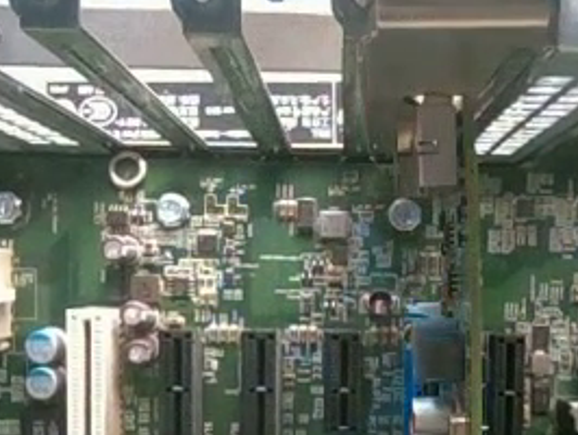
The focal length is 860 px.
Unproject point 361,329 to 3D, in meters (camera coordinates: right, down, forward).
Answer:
(0.019, 0.029, 0.217)

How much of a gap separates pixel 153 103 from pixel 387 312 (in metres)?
0.082

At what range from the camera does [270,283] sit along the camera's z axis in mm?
219

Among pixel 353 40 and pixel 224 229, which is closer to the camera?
pixel 353 40

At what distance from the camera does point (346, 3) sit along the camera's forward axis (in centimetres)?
11.3

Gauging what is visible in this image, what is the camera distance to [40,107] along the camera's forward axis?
0.172 meters

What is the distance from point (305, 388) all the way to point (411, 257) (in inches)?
1.69

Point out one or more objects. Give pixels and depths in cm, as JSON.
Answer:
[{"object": "motherboard", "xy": [259, 240], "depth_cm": 22.0}]

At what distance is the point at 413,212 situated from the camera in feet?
0.710

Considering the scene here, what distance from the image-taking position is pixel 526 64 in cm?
12.0

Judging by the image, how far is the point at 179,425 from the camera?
0.216 metres

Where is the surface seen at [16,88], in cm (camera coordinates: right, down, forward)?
(-4.6, -2.1, 15.6)

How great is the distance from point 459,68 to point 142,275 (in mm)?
116

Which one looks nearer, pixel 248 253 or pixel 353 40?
pixel 353 40

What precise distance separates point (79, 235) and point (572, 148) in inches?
4.99

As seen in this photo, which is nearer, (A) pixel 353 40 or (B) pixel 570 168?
(A) pixel 353 40

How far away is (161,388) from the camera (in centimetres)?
21.7

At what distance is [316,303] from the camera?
21.8 centimetres
